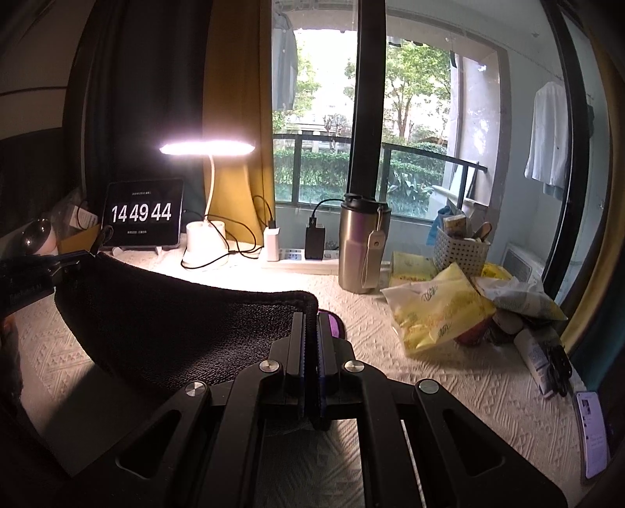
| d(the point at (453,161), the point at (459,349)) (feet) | 6.7 |
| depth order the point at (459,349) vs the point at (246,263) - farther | point at (246,263) |
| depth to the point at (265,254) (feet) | 1.5 |
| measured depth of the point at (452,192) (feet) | 6.3 |
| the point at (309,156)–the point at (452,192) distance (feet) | 4.5 |
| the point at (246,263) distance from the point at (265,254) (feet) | 0.2 |
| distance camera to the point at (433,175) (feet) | 6.4 |
